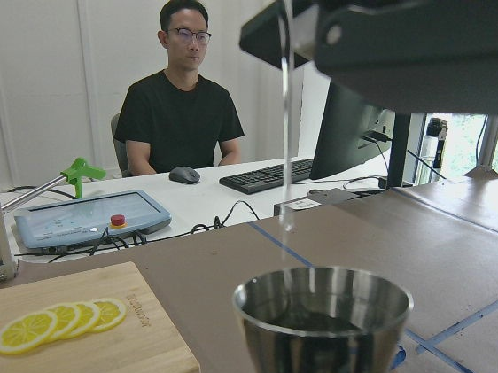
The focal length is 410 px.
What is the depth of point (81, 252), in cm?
81.7
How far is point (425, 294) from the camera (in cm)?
57.2
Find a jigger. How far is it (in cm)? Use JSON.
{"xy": [323, 340], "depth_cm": 16.2}
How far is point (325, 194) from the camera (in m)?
1.06
